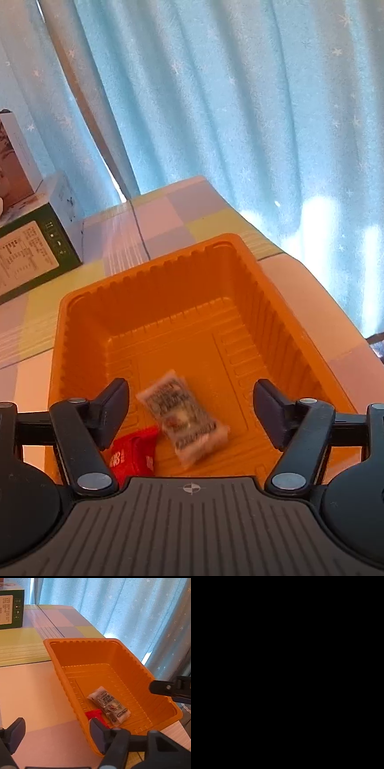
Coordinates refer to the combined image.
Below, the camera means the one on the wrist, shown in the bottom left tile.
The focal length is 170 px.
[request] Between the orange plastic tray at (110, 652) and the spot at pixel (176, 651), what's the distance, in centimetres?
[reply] around 91.2cm
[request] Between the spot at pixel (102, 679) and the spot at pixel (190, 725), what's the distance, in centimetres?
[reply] around 116.1cm
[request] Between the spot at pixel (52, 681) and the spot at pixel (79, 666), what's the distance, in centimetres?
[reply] around 9.3cm
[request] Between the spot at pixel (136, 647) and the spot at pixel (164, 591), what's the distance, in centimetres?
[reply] around 39.2cm
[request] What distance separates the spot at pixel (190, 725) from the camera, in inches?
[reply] around 47.0in
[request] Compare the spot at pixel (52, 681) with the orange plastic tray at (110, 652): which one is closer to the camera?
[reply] the spot at pixel (52, 681)
